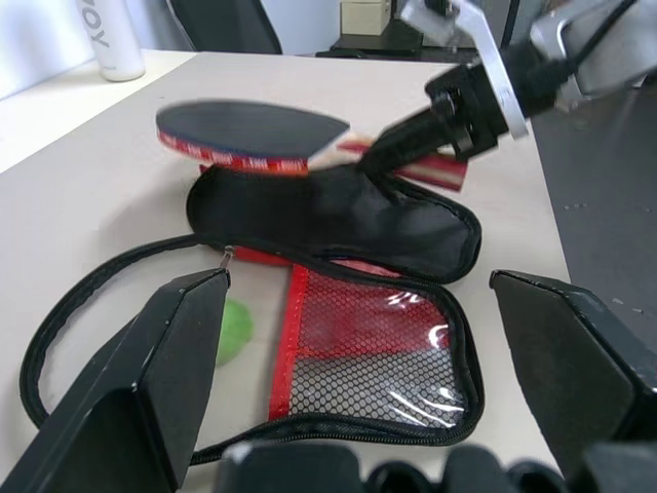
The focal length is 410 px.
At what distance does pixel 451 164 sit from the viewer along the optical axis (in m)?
0.32

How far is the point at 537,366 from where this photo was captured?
82mm

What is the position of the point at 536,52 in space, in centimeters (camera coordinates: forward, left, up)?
(23.9, -12.6, 11.9)

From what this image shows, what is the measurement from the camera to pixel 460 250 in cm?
31.5

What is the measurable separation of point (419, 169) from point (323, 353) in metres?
0.17

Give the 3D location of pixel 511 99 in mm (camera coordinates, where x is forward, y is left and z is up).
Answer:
(238, -111, 91)

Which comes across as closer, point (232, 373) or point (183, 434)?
point (183, 434)

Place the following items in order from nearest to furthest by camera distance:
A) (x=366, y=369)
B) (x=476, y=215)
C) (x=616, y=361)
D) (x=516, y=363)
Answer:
1. (x=616, y=361)
2. (x=516, y=363)
3. (x=366, y=369)
4. (x=476, y=215)

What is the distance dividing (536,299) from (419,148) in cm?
23.5

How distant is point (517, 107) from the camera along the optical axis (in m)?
0.24

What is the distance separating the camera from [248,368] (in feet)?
0.84

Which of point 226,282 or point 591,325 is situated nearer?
point 591,325

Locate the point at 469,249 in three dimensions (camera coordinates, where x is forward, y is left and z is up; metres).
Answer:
(0.312, -0.111, 0.001)

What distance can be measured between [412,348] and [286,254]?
113 mm

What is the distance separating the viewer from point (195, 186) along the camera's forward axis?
1.302 feet

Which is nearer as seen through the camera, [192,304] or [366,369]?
[192,304]

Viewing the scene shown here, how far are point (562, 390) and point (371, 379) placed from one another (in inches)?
6.74

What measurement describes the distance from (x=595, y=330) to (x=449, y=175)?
27.2cm

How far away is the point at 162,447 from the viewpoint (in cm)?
6.4

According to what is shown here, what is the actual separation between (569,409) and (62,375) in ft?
0.89

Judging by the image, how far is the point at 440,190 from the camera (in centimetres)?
38.7

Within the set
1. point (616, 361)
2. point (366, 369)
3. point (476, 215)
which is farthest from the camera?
point (476, 215)

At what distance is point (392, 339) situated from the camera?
261 millimetres
